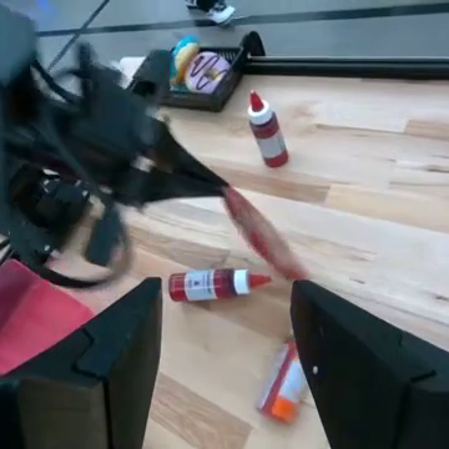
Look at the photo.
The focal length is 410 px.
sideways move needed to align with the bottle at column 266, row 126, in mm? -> Probably 83mm right.
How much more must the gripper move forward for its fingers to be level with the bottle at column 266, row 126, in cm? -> It's 42.1cm.
